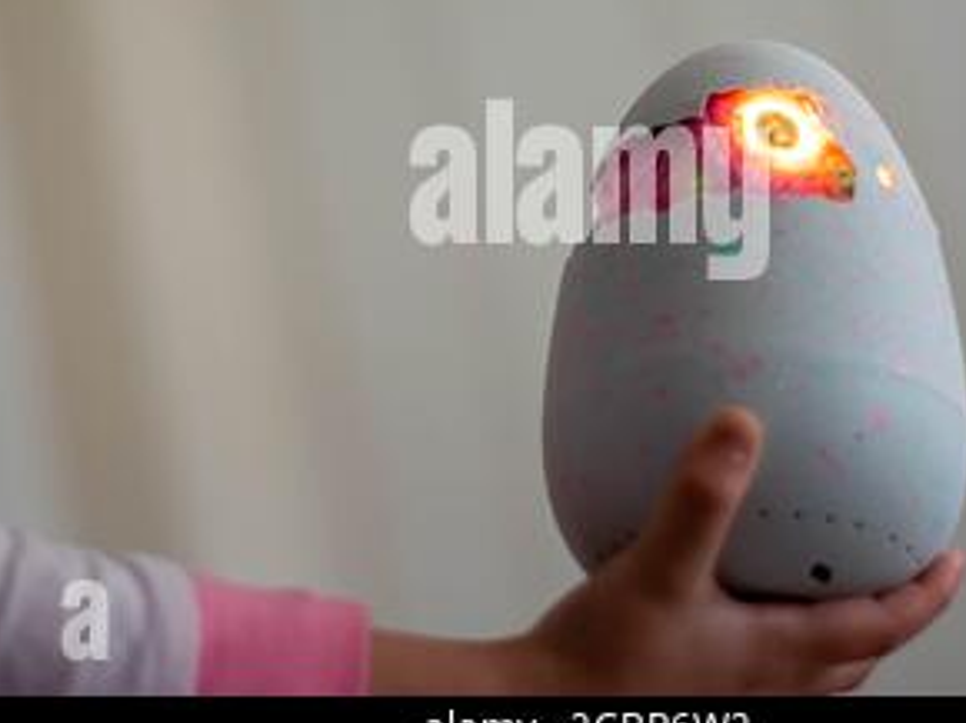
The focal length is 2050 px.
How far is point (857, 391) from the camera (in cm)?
58.2
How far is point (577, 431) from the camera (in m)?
0.60
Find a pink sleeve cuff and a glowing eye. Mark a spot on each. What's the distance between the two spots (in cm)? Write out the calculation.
Pink sleeve cuff: at (281, 641), depth ≈ 51.7 cm
Glowing eye: at (781, 131), depth ≈ 63.7 cm
Offset across the image ≈ 19.2 cm
Depth offset = 63.7 - 51.7 = 12.0 cm
Total distance = √(offset across the image² + depth offset²) = √(19.2² + 12.0²) = 22.6 cm
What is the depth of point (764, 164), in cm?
62.4
